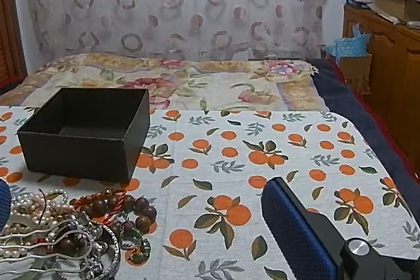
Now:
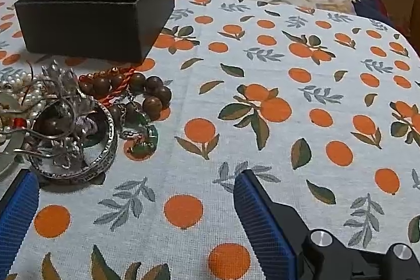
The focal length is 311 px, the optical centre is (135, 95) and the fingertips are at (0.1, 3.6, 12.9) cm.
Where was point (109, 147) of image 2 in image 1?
[116, 259]
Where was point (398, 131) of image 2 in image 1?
[340, 215]
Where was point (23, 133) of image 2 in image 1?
[45, 250]
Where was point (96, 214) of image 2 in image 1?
out of view
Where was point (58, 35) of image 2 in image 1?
[56, 159]
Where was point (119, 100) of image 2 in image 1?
[116, 219]
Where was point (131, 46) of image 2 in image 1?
[119, 170]
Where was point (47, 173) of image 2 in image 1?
out of view
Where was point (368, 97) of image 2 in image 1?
[315, 191]
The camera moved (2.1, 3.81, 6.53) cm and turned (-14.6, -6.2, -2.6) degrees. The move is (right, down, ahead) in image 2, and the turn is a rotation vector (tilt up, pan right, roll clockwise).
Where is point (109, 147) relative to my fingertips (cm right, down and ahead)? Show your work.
In image 1: (116, 259)
Lens distortion: too large to triangulate
Depth by eye ≈ 17.9 cm
Right of the camera = (x - centre x) × depth / focal length = (109 - 135) × 17.9 / 311 = -1.5 cm
Down from the camera = (y - centre y) × depth / focal length = (147 - 95) × 17.9 / 311 = 3.0 cm
Offset = (right, down, depth) - fingertips = (-1.5, 3.0, 17.9) - (0.1, 3.6, 12.9) = (-1.6, -0.6, 5.0) cm
Between the fingers? no
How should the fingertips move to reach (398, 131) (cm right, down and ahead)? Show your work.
In image 1: (340, 215)
Lens distortion: too large to triangulate
Depth by eye ≈ 17.3 cm
Right of the camera ≈ 20.1 cm
Down from the camera ≈ 2.7 cm
Offset = (right, down, depth) - fingertips = (20.1, 2.7, 17.3) - (0.1, 3.6, 12.9) = (20.0, -0.9, 4.4) cm
Between the fingers? no
